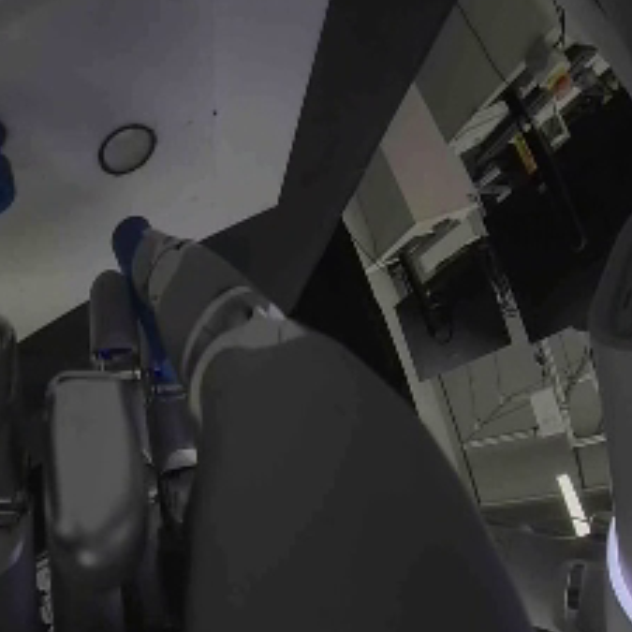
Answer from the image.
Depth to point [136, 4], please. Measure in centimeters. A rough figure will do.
8 centimeters

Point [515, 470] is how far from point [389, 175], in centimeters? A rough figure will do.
309 centimeters

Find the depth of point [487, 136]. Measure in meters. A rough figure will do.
1.06 meters

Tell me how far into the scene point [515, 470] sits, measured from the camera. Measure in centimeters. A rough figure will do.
336 centimeters

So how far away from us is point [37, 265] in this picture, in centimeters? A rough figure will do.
14 centimeters

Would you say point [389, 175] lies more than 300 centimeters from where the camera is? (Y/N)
N

